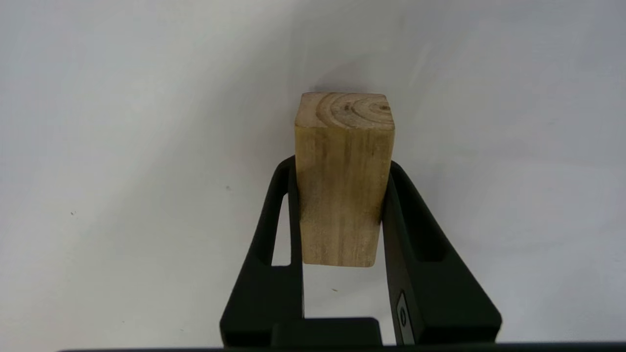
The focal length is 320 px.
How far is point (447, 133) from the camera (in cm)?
12.5
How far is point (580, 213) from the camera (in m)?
0.140
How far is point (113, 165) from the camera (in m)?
0.150
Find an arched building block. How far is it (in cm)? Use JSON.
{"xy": [342, 185], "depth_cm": 10.1}
